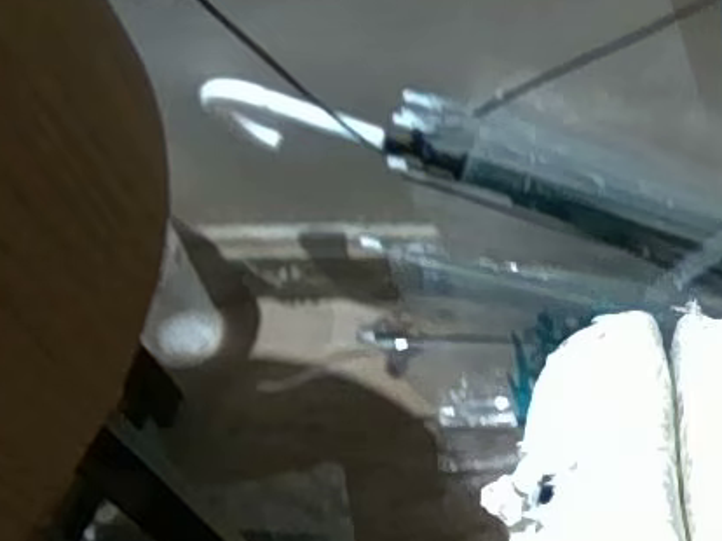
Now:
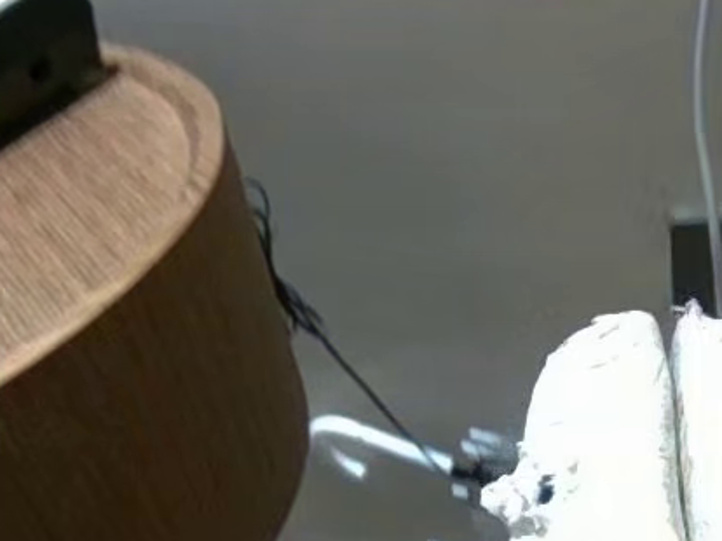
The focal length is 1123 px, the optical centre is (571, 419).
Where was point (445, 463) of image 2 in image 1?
[374, 136]
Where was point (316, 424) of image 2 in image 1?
[204, 96]
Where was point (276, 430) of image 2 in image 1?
[110, 206]
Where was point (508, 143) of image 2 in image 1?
out of view
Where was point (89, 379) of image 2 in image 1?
out of view
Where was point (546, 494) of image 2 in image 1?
on the gripper
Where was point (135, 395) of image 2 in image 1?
out of view
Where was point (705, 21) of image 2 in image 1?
out of view
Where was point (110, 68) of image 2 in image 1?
out of view
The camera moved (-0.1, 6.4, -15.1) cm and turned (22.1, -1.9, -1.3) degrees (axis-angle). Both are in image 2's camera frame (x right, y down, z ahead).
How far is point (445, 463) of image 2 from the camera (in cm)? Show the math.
In image 1: (374, 136)
Lens distortion: small
With the camera's turn undone = (374, 136) rotated by (-22.1, 1.9, 1.3) degrees = (418, 572)
Disparity in y = 572 - 463 = 109 px
Pixels from centre = 572 - 419 = 153 px
Depth = (focal length * move down - pixels from centre * move ahead) / disparity = (1123 * 6.4 - 153 * (-15.1)) / 109 = (7187.2 - (-2310.3)) / 109 = 9497.5 / 109 = 87.1 cm
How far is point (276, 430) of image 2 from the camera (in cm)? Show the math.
In image 1: (110, 206)
Lens distortion: small
With the camera's turn undone = (110, 206) rotated by (-22.1, 1.9, 1.3) degrees = (153, 635)
Disparity in y = 635 - 430 = 205 px
Pixels from centre = 635 - 419 = 216 px
Depth = (focal length * move down - pixels from centre * move ahead) / disparity = (1123 * 6.4 - 216 * (-15.1)) / 205 = (7187.2 - (-3261.6)) / 205 = 10448.8 / 205 = 51.0 cm
